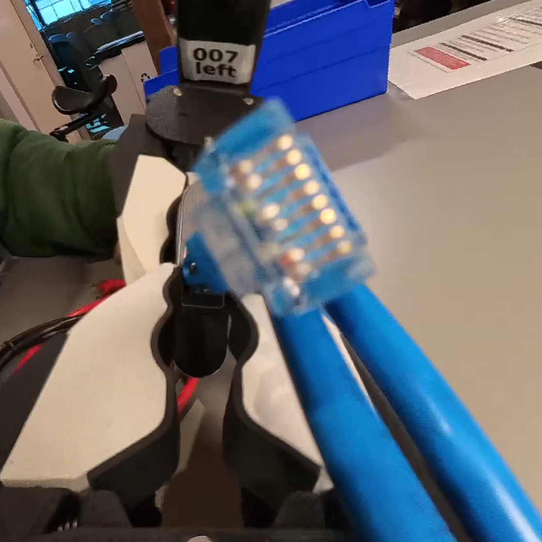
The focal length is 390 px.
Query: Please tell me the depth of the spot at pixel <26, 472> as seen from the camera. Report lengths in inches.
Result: 2.2 inches
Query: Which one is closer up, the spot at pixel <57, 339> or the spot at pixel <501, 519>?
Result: the spot at pixel <501, 519>
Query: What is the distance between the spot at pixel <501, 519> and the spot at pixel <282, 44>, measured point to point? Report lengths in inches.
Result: 18.7 inches
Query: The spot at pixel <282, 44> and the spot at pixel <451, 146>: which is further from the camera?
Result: the spot at pixel <282, 44>
